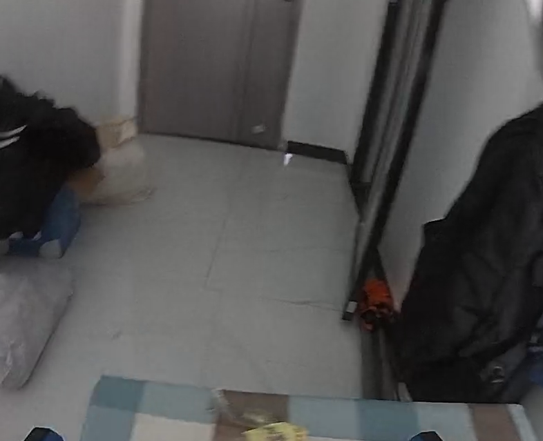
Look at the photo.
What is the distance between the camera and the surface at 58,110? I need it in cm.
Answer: 114.0
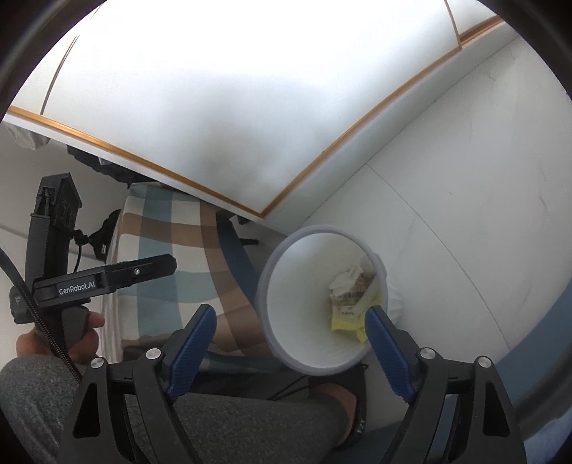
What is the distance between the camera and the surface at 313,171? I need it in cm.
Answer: 46.0
